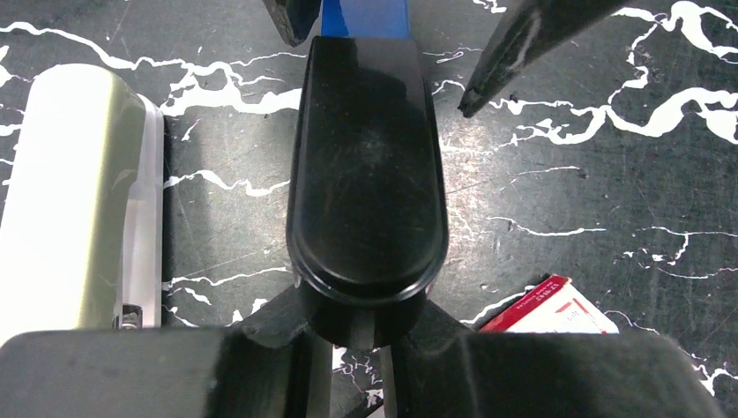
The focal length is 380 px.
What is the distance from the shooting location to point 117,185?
125mm

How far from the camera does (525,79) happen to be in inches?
6.73

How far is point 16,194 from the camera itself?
0.11 m

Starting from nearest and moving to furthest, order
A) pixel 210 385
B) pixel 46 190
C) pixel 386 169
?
pixel 210 385 → pixel 386 169 → pixel 46 190

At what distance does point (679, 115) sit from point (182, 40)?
0.22 m

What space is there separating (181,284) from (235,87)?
8.7 centimetres

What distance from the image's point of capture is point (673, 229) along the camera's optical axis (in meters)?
0.17

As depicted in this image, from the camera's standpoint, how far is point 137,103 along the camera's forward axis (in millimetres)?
138

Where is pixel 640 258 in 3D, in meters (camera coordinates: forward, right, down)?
(0.171, 0.122, 0.022)

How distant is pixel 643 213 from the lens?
172 millimetres

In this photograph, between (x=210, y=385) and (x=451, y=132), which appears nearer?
(x=210, y=385)

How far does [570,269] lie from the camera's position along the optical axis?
169mm

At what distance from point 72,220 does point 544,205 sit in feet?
0.58

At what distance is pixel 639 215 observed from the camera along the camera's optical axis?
17.2cm

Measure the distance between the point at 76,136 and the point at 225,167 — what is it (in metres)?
0.05

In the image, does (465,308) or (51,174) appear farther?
(465,308)

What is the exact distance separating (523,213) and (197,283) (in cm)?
14.4

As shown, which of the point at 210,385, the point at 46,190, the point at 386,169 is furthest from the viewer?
the point at 46,190

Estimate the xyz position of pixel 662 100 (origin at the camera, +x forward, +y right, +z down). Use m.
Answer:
(0.175, 0.134, -0.050)

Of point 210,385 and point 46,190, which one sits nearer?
point 210,385

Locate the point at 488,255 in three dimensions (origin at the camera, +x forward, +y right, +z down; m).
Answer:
(0.167, 0.052, 0.020)

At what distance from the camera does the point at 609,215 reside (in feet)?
0.56

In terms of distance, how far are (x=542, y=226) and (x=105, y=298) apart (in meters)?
0.17
